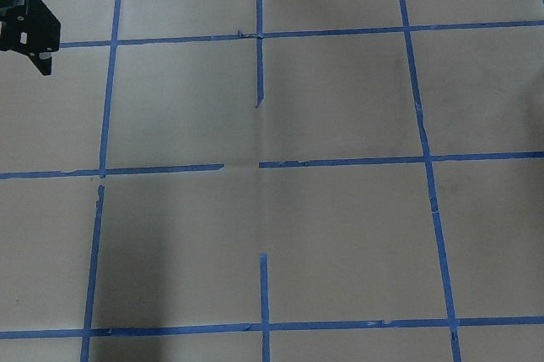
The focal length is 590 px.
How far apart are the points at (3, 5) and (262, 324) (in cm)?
51.0
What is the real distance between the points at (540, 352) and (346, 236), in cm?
28.5
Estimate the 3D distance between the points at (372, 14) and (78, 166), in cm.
54.0
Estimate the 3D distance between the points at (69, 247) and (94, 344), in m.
0.147
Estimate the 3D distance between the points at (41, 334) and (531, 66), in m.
0.834
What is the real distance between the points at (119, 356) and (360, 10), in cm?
66.5
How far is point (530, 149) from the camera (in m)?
0.869
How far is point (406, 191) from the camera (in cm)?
85.7
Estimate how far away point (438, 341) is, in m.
0.768
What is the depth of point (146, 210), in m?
0.867
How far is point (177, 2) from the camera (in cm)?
103.0
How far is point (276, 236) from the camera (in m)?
0.837
